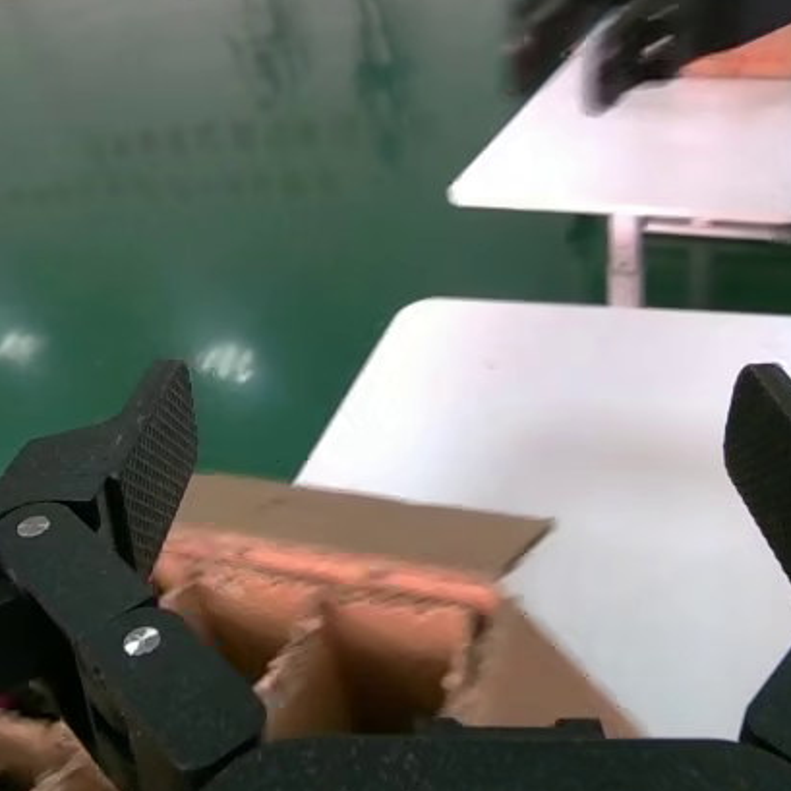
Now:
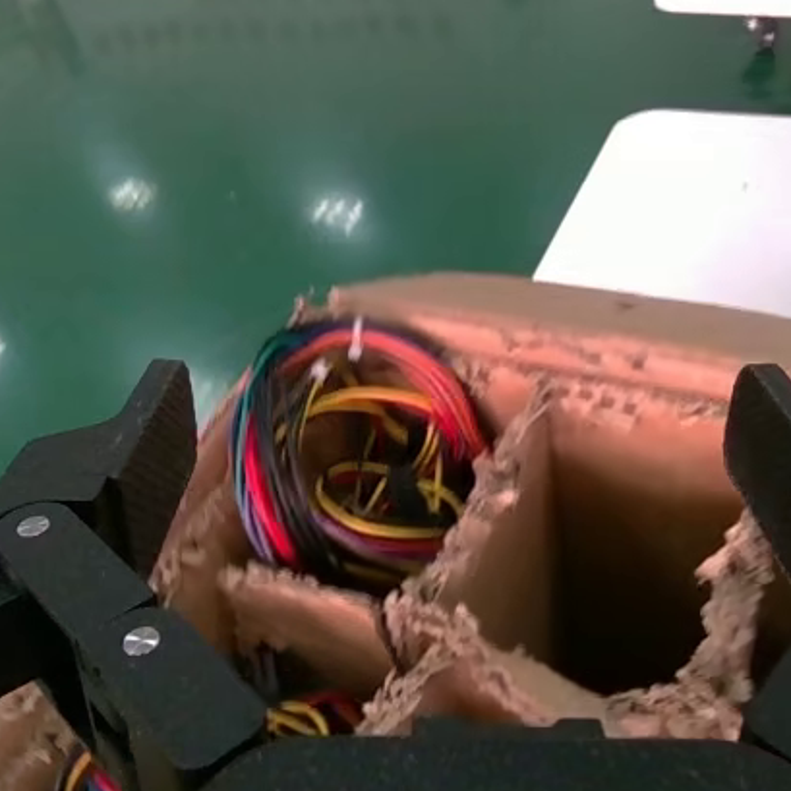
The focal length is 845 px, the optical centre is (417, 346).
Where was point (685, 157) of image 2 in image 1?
[452, 339]
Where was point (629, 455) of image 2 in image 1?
[257, 618]
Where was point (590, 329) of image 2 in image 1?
[221, 526]
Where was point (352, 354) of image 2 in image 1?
hidden
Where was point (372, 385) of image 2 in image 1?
hidden
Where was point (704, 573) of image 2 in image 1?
[265, 698]
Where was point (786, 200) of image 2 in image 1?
[524, 375]
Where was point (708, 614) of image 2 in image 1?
hidden
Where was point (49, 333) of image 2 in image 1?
out of view
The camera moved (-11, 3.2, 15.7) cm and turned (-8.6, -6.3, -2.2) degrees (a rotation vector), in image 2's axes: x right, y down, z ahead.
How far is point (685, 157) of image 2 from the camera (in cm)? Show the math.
Match in image 1: (452, 339)
Lens distortion: small
Without the rotation = (452, 339) rotated by (8.6, 6.3, 2.2) degrees = (550, 213)
Parallax in x = 550 - 685 = -135 px
Pixels from centre = 550 - 417 = 133 px
Depth = (focal length * move right - pixels from centre * move ahead) / parallax = (845 * (-11) - 133 * 15.7) / (-135) = (-9295 - 2088.1) / (-135) = -11383.1 / (-135) = 84.3 cm
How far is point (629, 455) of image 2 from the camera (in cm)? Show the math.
Match in image 1: (257, 618)
Lens distortion: small
Without the rotation = (257, 618) rotated by (8.6, 6.3, 2.2) degrees = (348, 476)
Parallax in x = 348 - 629 = -281 px
Pixels from centre = 348 - 417 = -69 px
Depth = (focal length * move right - pixels from centre * move ahead) / parallax = (845 * (-11) - (-69) * 15.7) / (-281) = (-9295 - (-1083.3)) / (-281) = -8211.7 / (-281) = 29.2 cm
